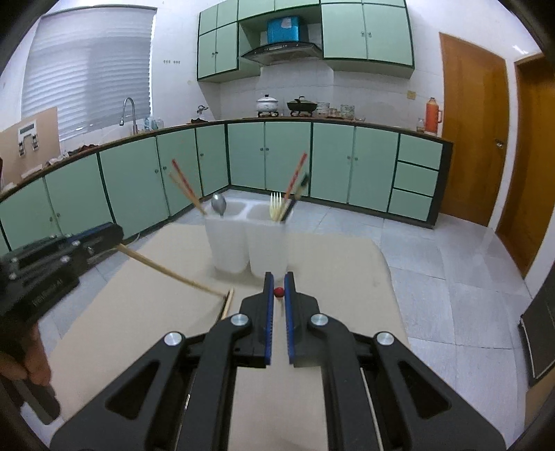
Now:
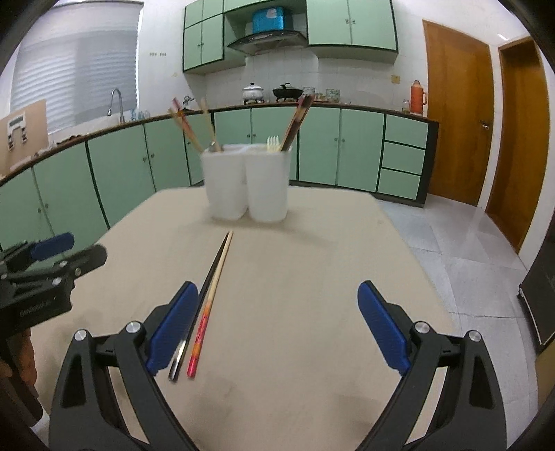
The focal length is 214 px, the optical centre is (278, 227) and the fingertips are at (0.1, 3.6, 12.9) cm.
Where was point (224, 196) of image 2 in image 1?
[226, 254]
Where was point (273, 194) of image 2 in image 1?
[272, 259]
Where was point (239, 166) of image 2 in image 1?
[240, 231]
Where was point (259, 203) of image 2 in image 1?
[260, 264]
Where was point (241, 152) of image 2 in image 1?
[243, 218]
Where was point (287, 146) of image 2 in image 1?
[285, 217]
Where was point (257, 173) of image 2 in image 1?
[257, 240]
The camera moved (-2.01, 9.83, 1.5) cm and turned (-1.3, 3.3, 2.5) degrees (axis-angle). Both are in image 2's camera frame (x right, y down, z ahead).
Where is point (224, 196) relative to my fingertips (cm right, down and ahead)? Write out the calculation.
Match in image 1: (226, 254)
Lens distortion: small
With the camera's turn undone = (226, 254) rotated by (1.3, -3.3, -2.5) degrees = (214, 252)
Parallax in y = 252 − 196 = 56 px
Pixels from centre = 252 − 227 = 25 px
Depth = (focal length × move down − pixels from centre × move ahead) / parallax = (214 × 9.83 − 25 × 1.5) / 56 = (2103.62 − 37.5) / 56 = 2066.12 / 56 = 36.9 cm
Right of the camera ≈ -9.5 cm
Down from the camera ≈ -5.5 cm
Offset = (right, down, depth) − fingertips = (-9.5, -5.5, 36.9) − (0.1, 3.6, 12.9) = (-9.6, -9.1, 24.0) cm
If I closed now, would that point be between the fingertips? no
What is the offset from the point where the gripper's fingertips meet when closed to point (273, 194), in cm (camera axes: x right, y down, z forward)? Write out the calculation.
Match in image 1: (272, 259)
Lens distortion: small
With the camera's turn undone = (272, 259) rotated by (1.3, -3.3, -2.5) degrees = (261, 255)
Parallax in y = 255 − 194 = 61 px
Pixels from centre = 255 − 227 = 28 px
Depth = (focal length × move down − pixels from centre × move ahead) / parallax = (214 × 9.83 − 28 × 1.5) / 61 = (2103.62 − 42) / 61 = 2061.62 / 61 = 33.8 cm
Right of the camera = (x − centre x) × depth / focal length = (273 − 278) × 33.8 / 214 = -0.8 cm
Down from the camera = (y − centre y) × depth / focal length = (194 − 227) × 33.8 / 214 = -5.2 cm
Offset = (right, down, depth) − fingertips = (-0.8, -5.2, 33.8) − (0.1, 3.6, 12.9) = (-0.9, -8.8, 20.9) cm
If I closed now, would that point be between the fingertips? no
